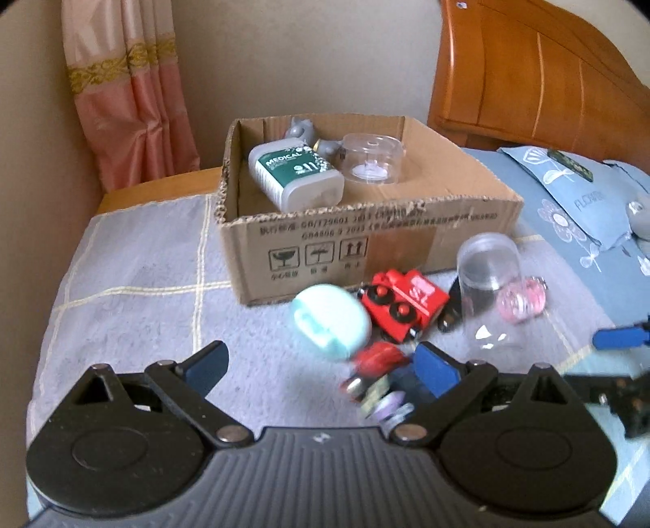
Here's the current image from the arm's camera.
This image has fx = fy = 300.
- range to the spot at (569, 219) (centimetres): 54
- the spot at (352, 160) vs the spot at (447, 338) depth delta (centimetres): 12
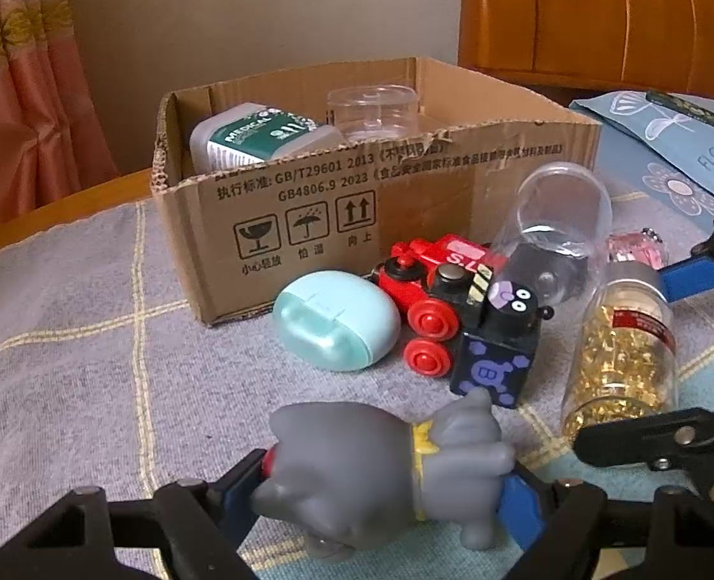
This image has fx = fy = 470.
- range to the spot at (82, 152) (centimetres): 63
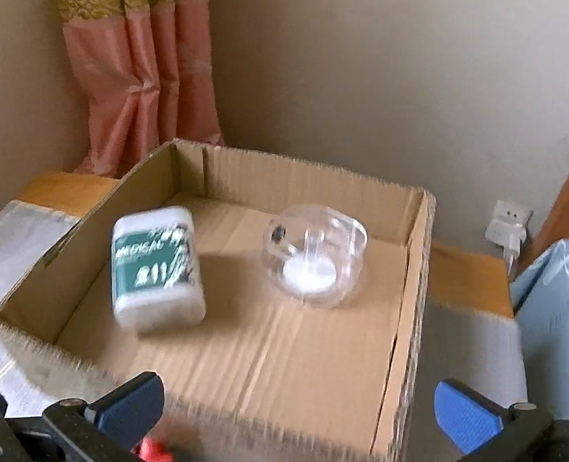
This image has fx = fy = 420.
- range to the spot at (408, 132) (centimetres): 84
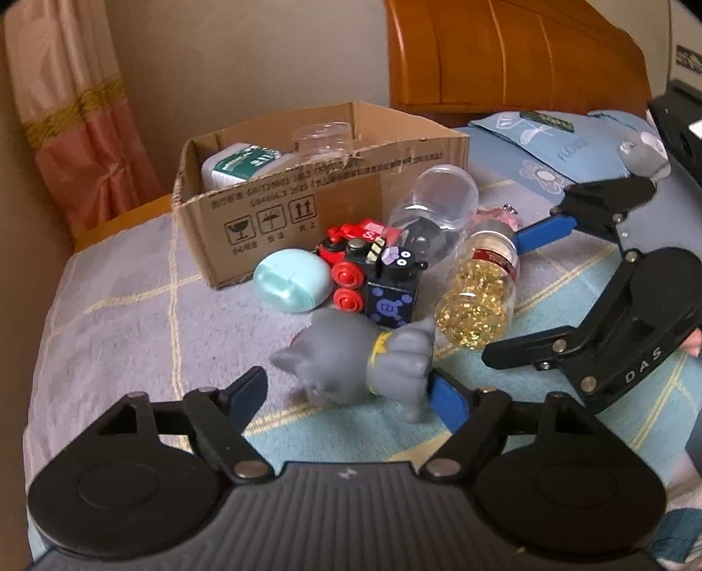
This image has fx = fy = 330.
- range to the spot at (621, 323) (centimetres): 10
